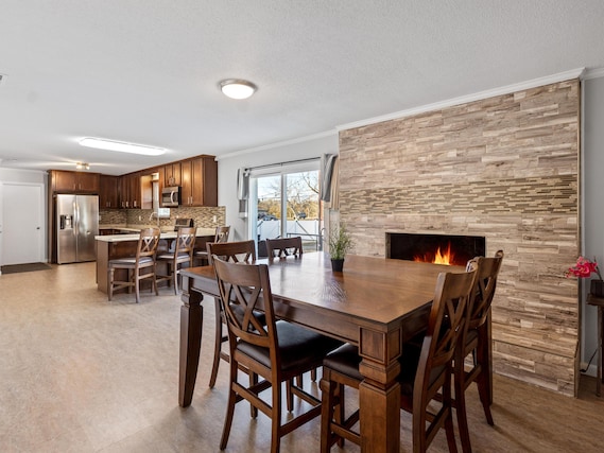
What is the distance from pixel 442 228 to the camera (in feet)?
10.7

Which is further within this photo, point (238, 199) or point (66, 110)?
point (238, 199)

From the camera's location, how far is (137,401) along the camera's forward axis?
83.1 inches

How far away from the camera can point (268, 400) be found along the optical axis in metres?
2.16

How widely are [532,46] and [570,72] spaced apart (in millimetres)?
617

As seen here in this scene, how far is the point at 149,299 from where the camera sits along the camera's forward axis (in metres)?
4.55

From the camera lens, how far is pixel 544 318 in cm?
266

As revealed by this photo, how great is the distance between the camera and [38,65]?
234 cm

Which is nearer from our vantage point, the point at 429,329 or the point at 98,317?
the point at 429,329

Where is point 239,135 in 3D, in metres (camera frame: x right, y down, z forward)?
(-0.85, -1.23, 4.50)

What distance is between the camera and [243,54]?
2247 mm

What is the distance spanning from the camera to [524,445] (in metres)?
1.85

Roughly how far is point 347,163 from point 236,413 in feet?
9.43

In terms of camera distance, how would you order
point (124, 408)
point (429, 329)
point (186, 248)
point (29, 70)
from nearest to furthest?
point (429, 329), point (124, 408), point (29, 70), point (186, 248)

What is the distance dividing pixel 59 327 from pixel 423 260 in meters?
3.87

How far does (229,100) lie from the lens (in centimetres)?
314

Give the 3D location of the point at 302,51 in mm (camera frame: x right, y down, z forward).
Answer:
(-2, -1159, 2226)

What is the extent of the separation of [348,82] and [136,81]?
1.71 m

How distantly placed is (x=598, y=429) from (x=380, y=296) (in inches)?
67.8

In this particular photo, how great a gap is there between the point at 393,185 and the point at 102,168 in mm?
6703

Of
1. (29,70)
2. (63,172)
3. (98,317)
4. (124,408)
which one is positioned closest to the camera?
(124,408)

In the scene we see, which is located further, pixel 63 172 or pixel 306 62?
pixel 63 172

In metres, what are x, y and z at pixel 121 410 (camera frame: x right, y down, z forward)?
(-1.11, 1.13, 2.02)
